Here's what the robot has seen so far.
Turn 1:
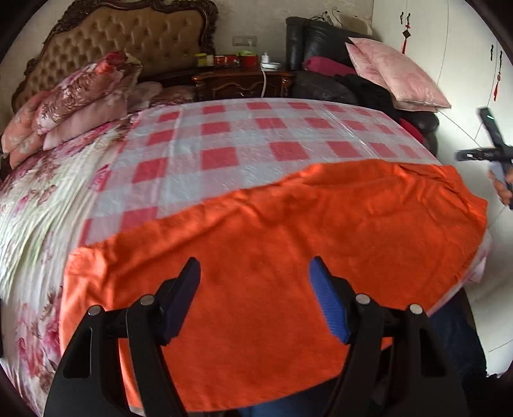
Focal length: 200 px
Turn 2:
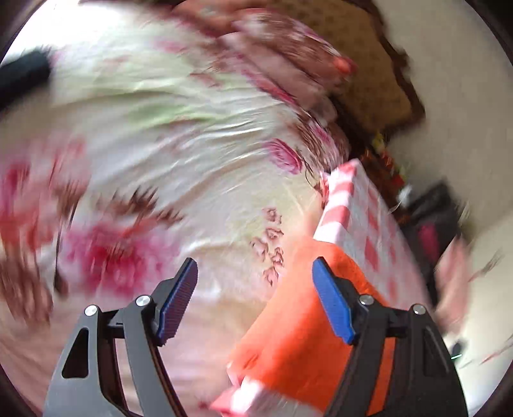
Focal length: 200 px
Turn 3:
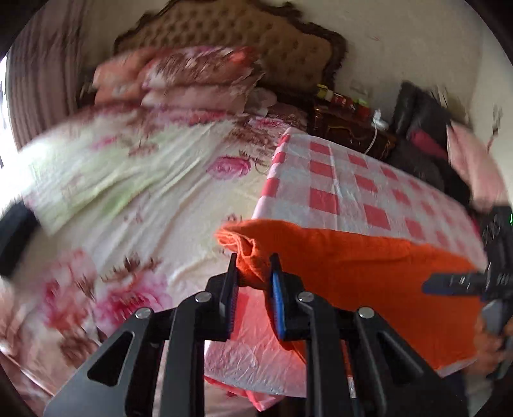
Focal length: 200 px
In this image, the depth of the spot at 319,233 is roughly 0.28 metres.
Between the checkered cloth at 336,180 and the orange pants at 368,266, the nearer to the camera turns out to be the orange pants.
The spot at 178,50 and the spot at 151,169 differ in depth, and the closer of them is the spot at 151,169.
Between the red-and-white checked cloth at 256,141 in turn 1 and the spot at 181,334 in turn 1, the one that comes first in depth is the spot at 181,334 in turn 1.
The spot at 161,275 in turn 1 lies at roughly 0.17 metres from the camera.
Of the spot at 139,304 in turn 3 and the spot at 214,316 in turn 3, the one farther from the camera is the spot at 139,304 in turn 3.
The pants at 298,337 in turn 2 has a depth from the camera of 0.15 metres.
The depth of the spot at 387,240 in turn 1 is 0.21 metres.
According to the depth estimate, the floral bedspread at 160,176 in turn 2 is 0.28 metres from the camera.
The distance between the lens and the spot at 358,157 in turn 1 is 0.32 metres.
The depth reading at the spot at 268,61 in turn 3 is 1.13 metres.
